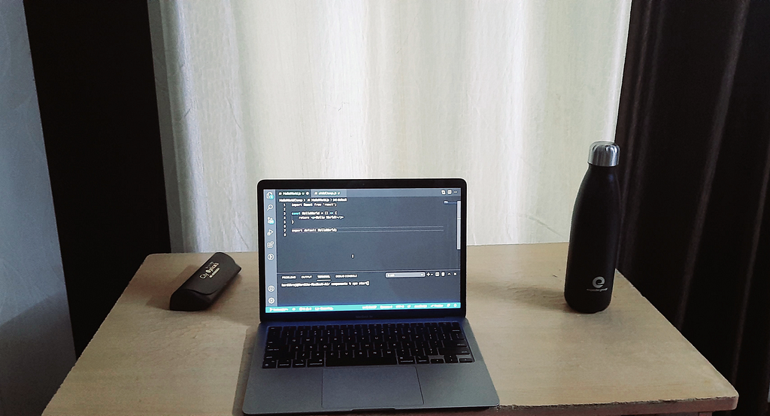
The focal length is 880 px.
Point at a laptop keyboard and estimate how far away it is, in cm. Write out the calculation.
Position in the image: (366, 345)
Opposite edges: (265, 348), (467, 342)
Apparent size = √((467 − 265)² + (348 − 342)²) = 202 px
Real size ≈ 27.8 cm
Depth = focal length × real size ÷ apparent size = 880 × 27.8 ÷ 202 = 121.1 cm
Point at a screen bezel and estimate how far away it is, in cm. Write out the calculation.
Position in the image: (359, 186)
Opposite edges: (259, 250), (464, 244)
Apparent size = √((464 − 259)² + (250 − 244)²) = 205 px
Real size ≈ 30.0 cm
Depth = focal length × real size ÷ apparent size = 880 × 30.0 ÷ 205 = 128.8 cm
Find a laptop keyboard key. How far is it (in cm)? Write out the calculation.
Position in the image: (360, 361)
Opposite edges: (326, 362), (395, 360)
Apparent size = √((395 − 326)² + (362 − 360)²) = 69 px
Real size ≈ 9.2 cm
Depth = focal length × real size ÷ apparent size = 880 × 9.2 ÷ 69 = 117.3 cm
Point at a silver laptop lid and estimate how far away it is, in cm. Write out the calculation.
Position in the image: (362, 248)
Opposite edges: (260, 251), (463, 247)
Apparent size = √((463 − 260)² + (251 − 247)²) = 203 px
Real size ≈ 29.9 cm
Depth = focal length × real size ÷ apparent size = 880 × 29.9 ÷ 203 = 129.6 cm
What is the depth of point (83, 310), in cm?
160.4
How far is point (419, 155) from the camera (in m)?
1.639
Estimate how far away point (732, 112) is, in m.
1.574
